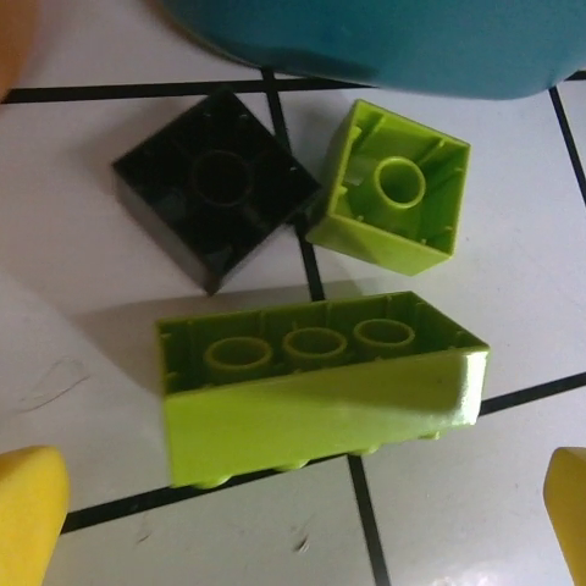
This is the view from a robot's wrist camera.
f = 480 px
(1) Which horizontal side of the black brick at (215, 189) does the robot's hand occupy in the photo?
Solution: right
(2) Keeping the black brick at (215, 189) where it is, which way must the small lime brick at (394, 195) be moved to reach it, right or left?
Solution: left
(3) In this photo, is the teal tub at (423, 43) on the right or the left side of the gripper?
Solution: right
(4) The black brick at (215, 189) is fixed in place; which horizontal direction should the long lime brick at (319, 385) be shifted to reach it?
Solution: left
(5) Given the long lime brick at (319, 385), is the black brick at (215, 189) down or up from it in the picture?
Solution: up
